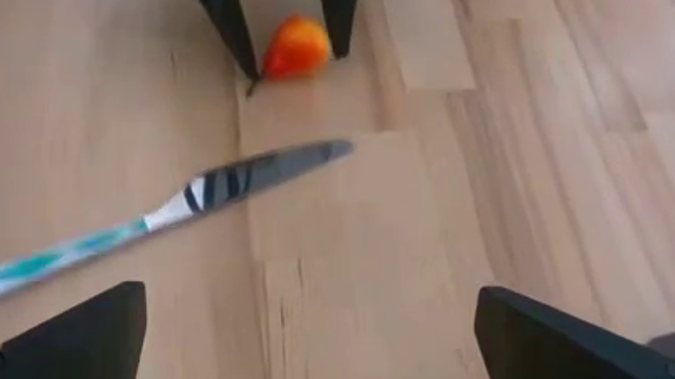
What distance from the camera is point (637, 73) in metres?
0.351

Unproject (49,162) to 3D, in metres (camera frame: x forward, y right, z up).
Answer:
(0.241, -0.135, 0.013)

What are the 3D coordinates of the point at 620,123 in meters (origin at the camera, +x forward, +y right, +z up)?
(0.330, 0.158, 0.037)

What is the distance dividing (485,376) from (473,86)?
158 mm

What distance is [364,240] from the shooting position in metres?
0.261

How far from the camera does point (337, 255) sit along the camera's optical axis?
25.5 cm

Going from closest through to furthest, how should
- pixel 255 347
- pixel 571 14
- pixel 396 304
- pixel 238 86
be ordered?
pixel 255 347 < pixel 396 304 < pixel 238 86 < pixel 571 14

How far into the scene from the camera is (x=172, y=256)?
0.773 ft

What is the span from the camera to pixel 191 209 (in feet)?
0.803

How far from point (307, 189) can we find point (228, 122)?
0.175 feet

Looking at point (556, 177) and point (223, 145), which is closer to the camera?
point (223, 145)

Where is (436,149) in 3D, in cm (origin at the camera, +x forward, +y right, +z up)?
(29.4, 5.0, 2.1)

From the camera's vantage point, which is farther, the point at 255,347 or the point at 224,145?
the point at 224,145

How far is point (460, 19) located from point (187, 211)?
20.4cm

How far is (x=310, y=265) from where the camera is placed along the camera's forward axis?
24.9 cm

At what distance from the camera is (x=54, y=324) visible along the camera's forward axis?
0.078 m

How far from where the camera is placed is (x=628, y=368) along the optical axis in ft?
0.242

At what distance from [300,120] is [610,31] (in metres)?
0.213

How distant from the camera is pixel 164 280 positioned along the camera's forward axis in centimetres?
23.0

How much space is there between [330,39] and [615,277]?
0.185 metres

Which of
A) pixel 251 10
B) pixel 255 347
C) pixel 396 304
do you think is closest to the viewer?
pixel 255 347

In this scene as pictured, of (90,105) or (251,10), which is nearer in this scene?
(90,105)

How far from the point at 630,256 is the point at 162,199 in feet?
0.767
